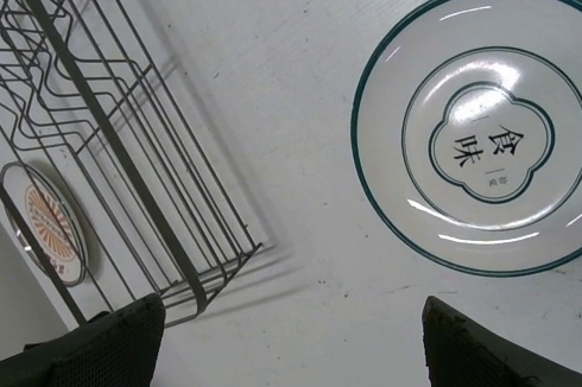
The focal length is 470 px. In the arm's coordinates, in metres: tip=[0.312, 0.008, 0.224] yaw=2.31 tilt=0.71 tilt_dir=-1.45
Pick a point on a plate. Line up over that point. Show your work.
Plate: at (505, 115)
Going straight down, the gripper lands at: (488, 154)
Gap right in the image: about 0.007 m
Gap up in the image: about 0.025 m
Image right, in the arm's axes = (cos(yaw), sin(yaw)) = (cos(2.31), sin(2.31)) = (-0.674, 0.739)
Image up, in the arm's axes = (-sin(yaw), cos(yaw)) = (-0.739, -0.674)
Move = gap right * image right + gap up * image up = 0.007 * (-0.674, 0.739) + 0.025 * (-0.739, -0.674) = (-0.023, -0.012) m
New position = tip + move = (0.312, 0.008) + (-0.023, -0.012) = (0.289, -0.004) m
Distance to move = sqrt((-0.023)^2 + (-0.012)^2) = 0.026 m
Lined up to begin with (within 0.02 m)? 0.026 >= 0.02, so no
